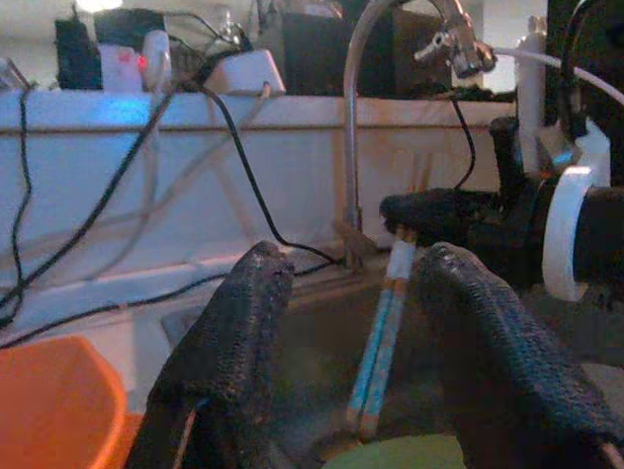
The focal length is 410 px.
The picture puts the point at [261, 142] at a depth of 20 inches.
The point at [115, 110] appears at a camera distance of 17 inches.
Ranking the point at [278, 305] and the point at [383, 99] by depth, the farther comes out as the point at [383, 99].
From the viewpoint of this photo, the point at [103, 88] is 19 inches away.
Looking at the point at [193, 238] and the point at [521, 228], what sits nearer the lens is the point at [521, 228].
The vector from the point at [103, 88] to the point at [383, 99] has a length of 14 inches.
